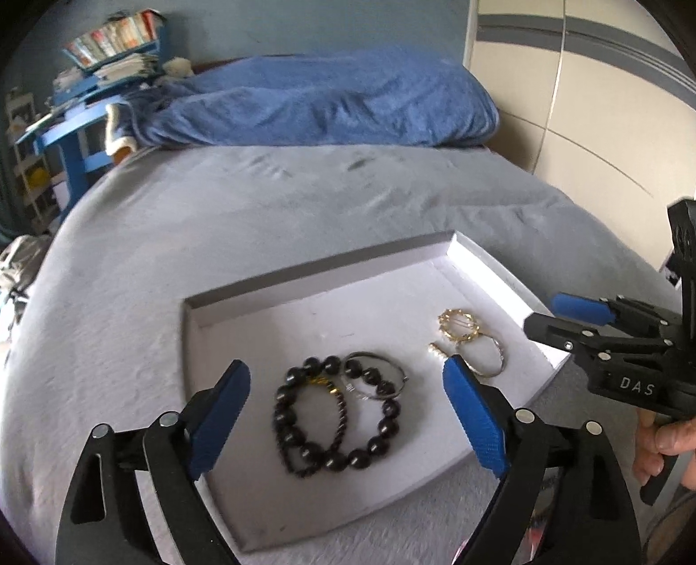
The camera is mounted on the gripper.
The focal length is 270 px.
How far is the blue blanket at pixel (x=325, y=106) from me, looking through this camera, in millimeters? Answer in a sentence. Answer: From the lens, the blue blanket at pixel (x=325, y=106) is about 741 mm away.
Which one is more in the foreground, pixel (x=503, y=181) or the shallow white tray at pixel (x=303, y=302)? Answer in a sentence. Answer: From the camera's viewpoint, the closer of pixel (x=503, y=181) and the shallow white tray at pixel (x=303, y=302) is the shallow white tray at pixel (x=303, y=302).
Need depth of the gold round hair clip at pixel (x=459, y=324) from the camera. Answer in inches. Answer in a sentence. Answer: Measured from the camera, the gold round hair clip at pixel (x=459, y=324) is 9.2 in away.
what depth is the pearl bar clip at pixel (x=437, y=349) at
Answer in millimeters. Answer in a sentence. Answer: The range from the camera to the pearl bar clip at pixel (x=437, y=349) is 213 mm.
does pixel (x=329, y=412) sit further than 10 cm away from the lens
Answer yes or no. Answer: yes
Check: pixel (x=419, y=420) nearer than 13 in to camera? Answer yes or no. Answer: yes
